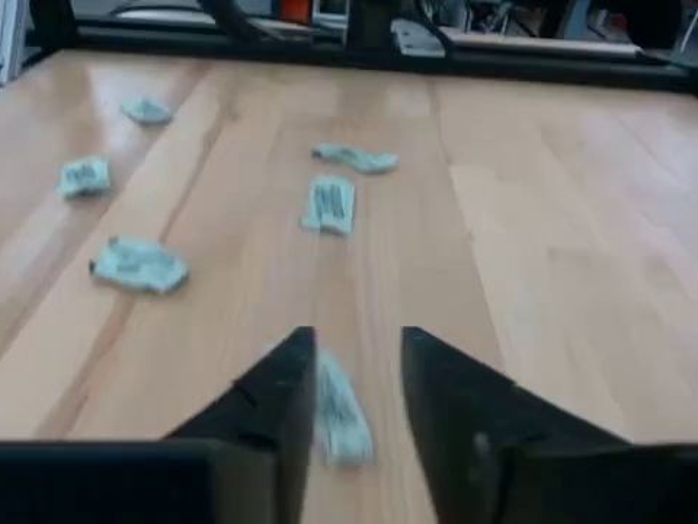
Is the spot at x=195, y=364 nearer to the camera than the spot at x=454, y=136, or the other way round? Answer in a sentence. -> Comparing the spot at x=454, y=136 with the spot at x=195, y=364, the nearer to the camera is the spot at x=195, y=364.
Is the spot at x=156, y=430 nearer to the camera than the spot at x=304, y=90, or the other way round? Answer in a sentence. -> Comparing the spot at x=304, y=90 with the spot at x=156, y=430, the nearer to the camera is the spot at x=156, y=430.
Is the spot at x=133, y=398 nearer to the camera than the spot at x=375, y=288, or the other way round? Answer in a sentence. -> Comparing the spot at x=375, y=288 with the spot at x=133, y=398, the nearer to the camera is the spot at x=133, y=398.
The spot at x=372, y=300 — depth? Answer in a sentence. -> The z-distance from the camera to the spot at x=372, y=300 is 25.2 cm.
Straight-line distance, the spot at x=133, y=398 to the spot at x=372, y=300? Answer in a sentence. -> The distance separating the spot at x=133, y=398 and the spot at x=372, y=300 is roughly 12.6 cm.
